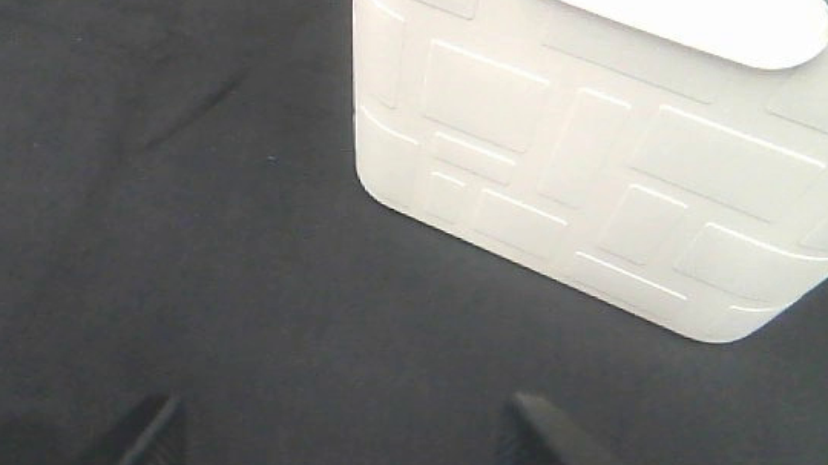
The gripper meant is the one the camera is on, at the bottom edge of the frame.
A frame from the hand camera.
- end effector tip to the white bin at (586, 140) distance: 20 centimetres.
